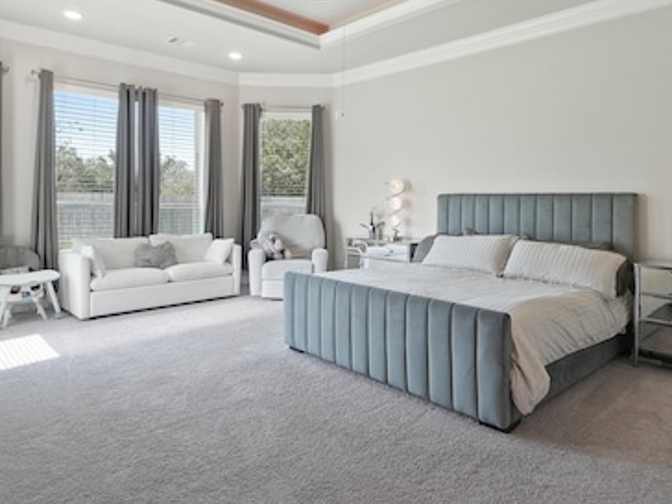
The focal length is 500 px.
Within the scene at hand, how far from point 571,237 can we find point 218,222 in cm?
453

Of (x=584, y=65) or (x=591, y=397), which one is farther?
(x=584, y=65)

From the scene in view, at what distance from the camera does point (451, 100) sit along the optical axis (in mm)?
5521

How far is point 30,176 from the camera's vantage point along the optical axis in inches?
220

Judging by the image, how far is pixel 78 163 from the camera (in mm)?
5955

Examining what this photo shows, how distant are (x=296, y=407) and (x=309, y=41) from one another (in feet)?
13.4

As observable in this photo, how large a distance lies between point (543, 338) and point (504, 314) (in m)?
0.45

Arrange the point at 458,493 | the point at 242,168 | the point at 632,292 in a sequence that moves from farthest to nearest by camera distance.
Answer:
1. the point at 242,168
2. the point at 632,292
3. the point at 458,493

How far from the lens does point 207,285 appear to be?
6048 mm

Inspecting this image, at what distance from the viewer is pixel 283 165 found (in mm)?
7249

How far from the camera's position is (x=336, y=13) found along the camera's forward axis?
202 inches

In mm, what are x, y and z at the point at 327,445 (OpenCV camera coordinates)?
(-32, 985, 2724)

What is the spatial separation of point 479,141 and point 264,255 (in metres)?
2.96

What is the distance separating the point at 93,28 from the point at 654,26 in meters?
5.44

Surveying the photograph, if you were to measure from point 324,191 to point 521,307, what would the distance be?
176 inches

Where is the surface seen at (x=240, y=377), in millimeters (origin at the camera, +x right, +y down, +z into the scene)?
(-653, 859, 3692)

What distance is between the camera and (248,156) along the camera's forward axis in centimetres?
703

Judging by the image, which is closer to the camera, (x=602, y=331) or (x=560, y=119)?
(x=602, y=331)

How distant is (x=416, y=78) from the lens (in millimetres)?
5895

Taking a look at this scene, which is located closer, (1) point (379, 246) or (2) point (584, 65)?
(2) point (584, 65)

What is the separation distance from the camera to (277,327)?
497 centimetres

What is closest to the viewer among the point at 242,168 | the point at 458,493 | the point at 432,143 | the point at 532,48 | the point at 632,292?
the point at 458,493

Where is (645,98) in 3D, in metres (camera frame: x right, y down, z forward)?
(2.64, -1.31, 4.00)
